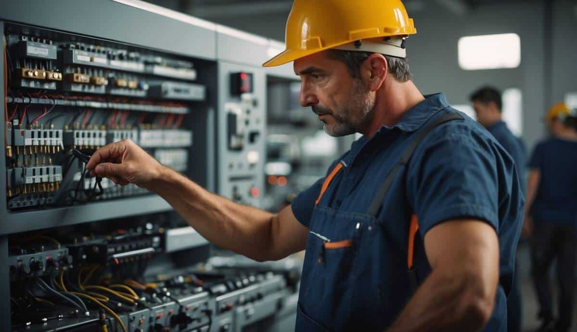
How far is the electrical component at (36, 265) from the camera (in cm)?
161.3
